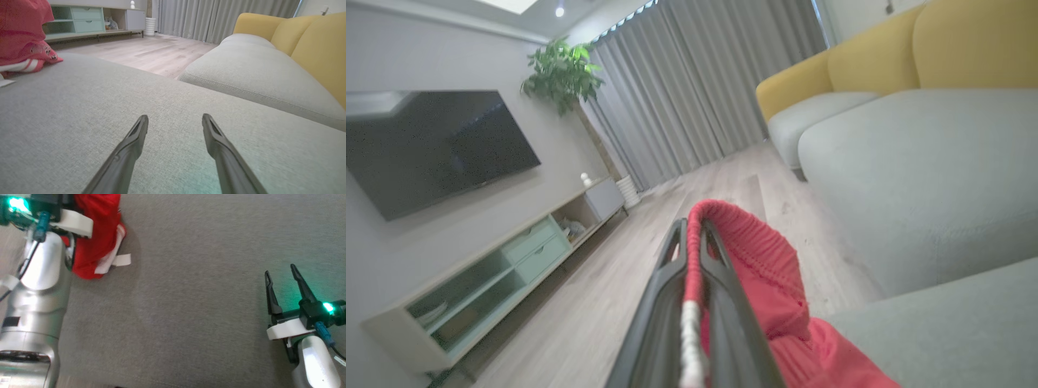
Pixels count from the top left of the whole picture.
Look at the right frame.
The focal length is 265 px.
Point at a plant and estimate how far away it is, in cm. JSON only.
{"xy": [562, 69], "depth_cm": 260.5}
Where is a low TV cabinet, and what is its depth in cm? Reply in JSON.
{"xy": [508, 269], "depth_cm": 159.5}
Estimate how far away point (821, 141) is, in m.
1.067
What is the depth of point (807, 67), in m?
2.327
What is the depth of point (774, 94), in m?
2.488
